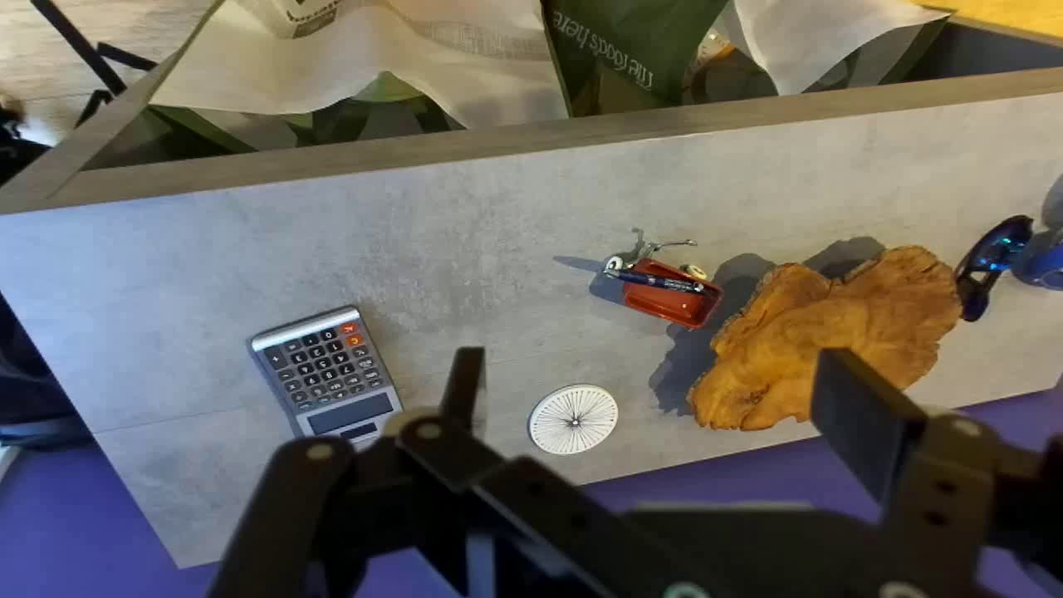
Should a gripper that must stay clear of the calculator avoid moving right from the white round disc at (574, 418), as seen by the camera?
No.
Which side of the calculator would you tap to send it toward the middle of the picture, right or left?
Left.
